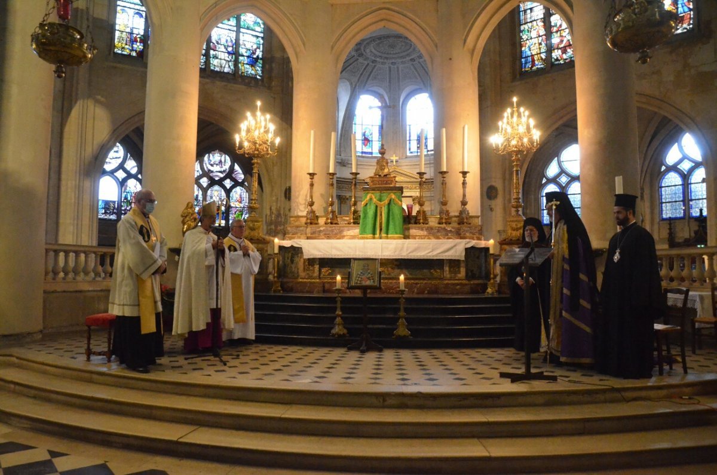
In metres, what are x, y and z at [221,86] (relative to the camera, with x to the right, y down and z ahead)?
(-4.94, -5.47, 18.17)

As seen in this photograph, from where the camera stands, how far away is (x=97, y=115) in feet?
51.2

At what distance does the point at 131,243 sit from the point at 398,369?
128 inches

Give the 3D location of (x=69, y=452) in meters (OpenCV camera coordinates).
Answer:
(-2.32, 1.72, 4.02)

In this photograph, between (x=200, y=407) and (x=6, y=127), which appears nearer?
(x=200, y=407)

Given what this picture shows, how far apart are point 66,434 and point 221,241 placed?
2777mm

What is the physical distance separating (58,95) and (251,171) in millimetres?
7594

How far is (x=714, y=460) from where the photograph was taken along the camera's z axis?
3.85 metres

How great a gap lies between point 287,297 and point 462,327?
3.07 m

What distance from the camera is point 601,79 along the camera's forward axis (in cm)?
938

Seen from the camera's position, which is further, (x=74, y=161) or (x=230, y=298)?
(x=74, y=161)

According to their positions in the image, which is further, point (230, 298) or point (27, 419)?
point (230, 298)

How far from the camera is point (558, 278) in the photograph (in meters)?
5.66

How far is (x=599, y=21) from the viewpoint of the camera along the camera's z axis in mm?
9500

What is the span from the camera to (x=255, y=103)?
736 inches

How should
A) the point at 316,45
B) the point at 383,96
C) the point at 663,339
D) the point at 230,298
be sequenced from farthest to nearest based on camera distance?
the point at 383,96, the point at 316,45, the point at 663,339, the point at 230,298

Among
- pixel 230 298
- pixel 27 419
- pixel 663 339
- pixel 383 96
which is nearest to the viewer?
pixel 27 419

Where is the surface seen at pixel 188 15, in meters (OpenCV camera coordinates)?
(-3.76, -4.91, 11.11)

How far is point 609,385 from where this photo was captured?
15.5ft

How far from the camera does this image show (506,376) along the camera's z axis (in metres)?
5.00

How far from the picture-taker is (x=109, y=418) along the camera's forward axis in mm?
4500

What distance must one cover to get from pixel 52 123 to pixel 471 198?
39.6ft

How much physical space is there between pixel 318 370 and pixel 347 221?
6259 mm
